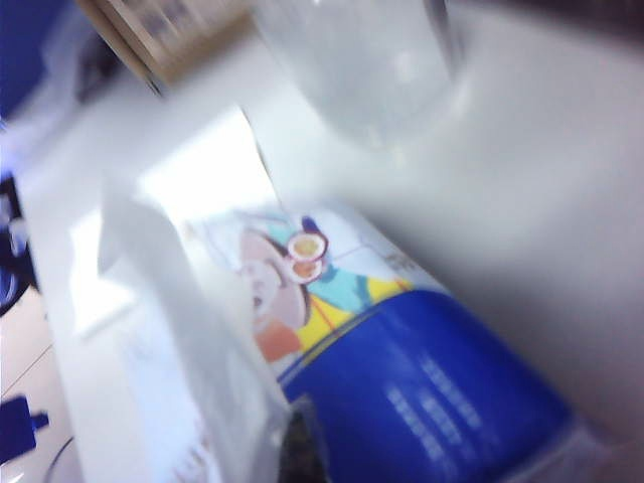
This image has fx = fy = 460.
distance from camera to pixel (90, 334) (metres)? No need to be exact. 0.29 metres.
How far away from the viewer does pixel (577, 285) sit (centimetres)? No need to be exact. 17 centimetres.
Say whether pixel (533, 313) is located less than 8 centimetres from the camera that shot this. Nope.
